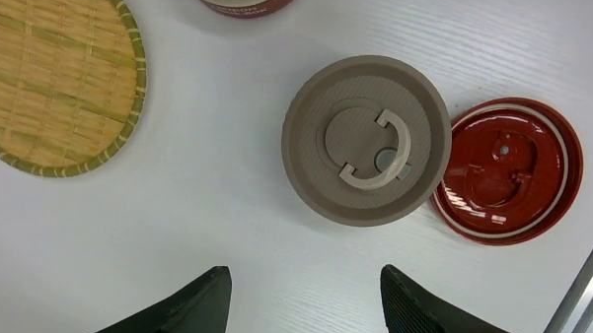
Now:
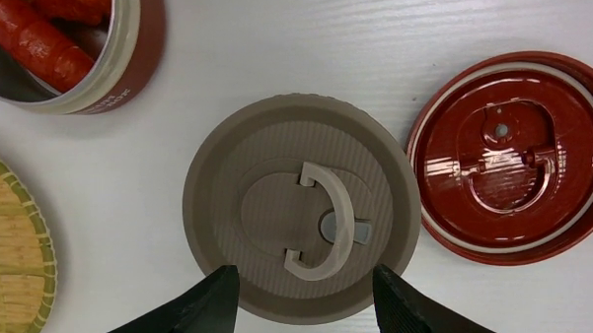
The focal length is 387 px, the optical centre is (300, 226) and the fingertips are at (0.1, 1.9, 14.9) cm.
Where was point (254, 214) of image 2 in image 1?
[336, 130]
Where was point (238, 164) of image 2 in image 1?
[340, 92]
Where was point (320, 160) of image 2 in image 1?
[395, 112]
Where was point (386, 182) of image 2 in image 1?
[429, 145]
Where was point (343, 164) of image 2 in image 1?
[408, 121]
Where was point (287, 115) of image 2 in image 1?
[388, 73]
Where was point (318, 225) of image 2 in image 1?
[375, 155]
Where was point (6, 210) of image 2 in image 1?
[115, 58]
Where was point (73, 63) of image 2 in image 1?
out of view
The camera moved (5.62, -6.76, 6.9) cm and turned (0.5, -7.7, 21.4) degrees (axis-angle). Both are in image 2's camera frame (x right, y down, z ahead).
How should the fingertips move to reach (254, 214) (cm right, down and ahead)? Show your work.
Match in image 1: (336, 130)
Lens distortion: small
With the camera's turn undone = (336, 130) rotated by (-0.5, 7.7, -21.4) degrees = (350, 116)
Parallax in y = 116 - 214 = -98 px
Pixels from centre = 116 - 226 = -110 px
Depth = (focal length * move down - pixels from centre * move ahead) / parallax = (387 * (-6.76) - (-110) * 6.9) / (-98) = (-2616.12 - (-759)) / (-98) = -1857.12 / (-98) = 19.0 cm
Right of the camera = (x - centre x) * depth / focal length = (254 - 300) * 19.0 / 387 = -2.3 cm
Down from the camera = (y - centre y) * depth / focal length = (214 - 226) * 19.0 / 387 = -0.6 cm
From the fingertips = (right, down, depth) - fingertips = (-2.3, -0.6, 19.0) - (0.1, 1.9, 14.9) = (-2.4, -2.5, 4.1) cm
Would the fingertips close on that exact spot? no
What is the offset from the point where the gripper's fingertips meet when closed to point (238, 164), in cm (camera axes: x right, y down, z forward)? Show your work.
Match in image 1: (340, 92)
Lens distortion: small
With the camera's turn undone = (340, 92) rotated by (-0.5, 7.7, -21.4) degrees = (340, 79)
Parallax in x = 340 - 238 = 102 px
Pixels from centre = 340 - 300 = 40 px
Depth = (focal length * move right - pixels from centre * move ahead) / parallax = (387 * 5.62 - 40 * 6.9) / 102 = (2174.94 - 276) / 102 = 1898.94 / 102 = 18.6 cm
Right of the camera = (x - centre x) * depth / focal length = (238 - 300) * 18.6 / 387 = -3.0 cm
Down from the camera = (y - centre y) * depth / focal length = (164 - 226) * 18.6 / 387 = -3.0 cm
From the fingertips = (right, down, depth) - fingertips = (-3.0, -3.0, 18.6) - (0.1, 1.9, 14.9) = (-3.1, -4.9, 3.7) cm
Would the fingertips close on that exact spot? no
